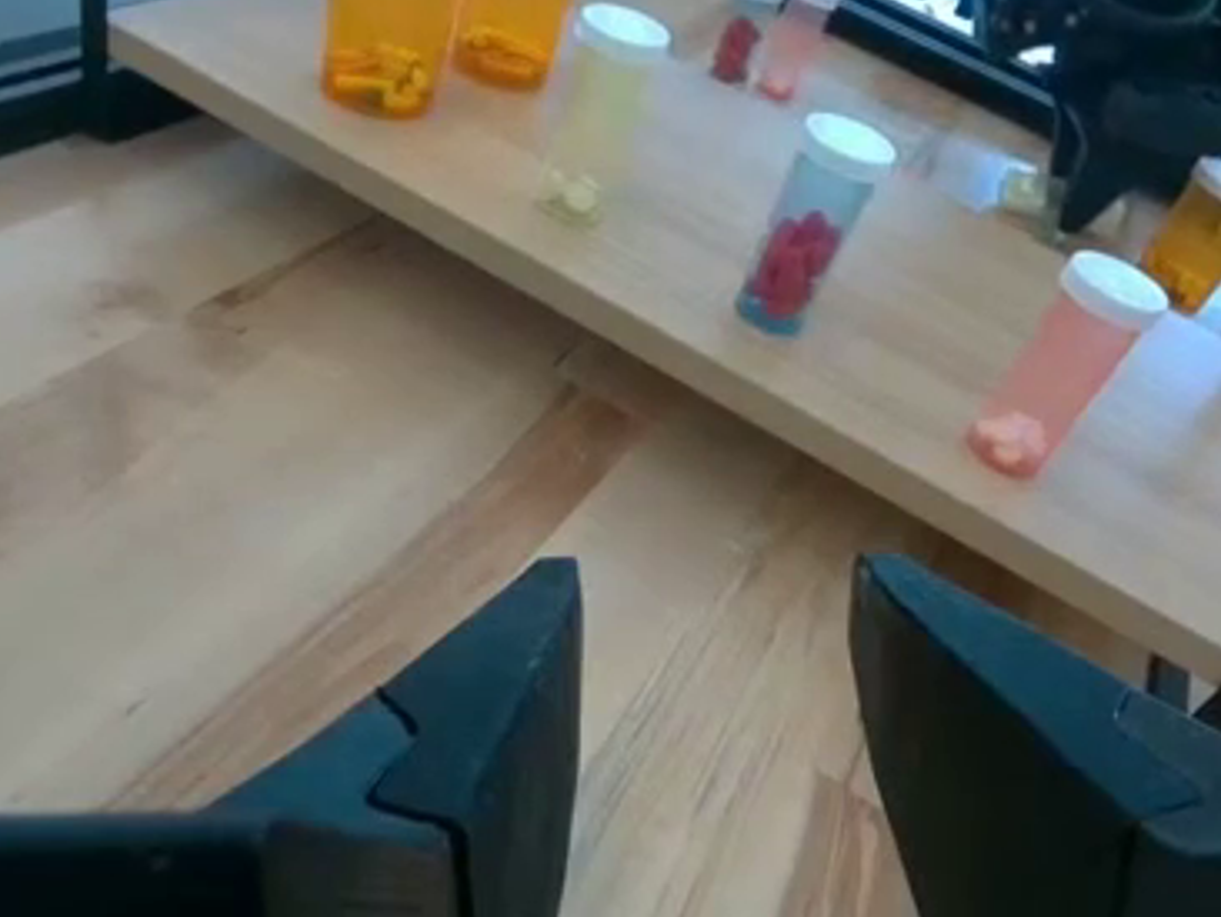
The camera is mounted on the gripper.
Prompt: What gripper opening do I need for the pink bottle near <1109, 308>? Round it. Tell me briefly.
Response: Somewhere near 2 cm.

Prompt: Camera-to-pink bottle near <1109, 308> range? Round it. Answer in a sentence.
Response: The pink bottle near <1109, 308> sits about 27 cm away.

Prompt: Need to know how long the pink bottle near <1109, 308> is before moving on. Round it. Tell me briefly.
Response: Somewhere around 6 cm.

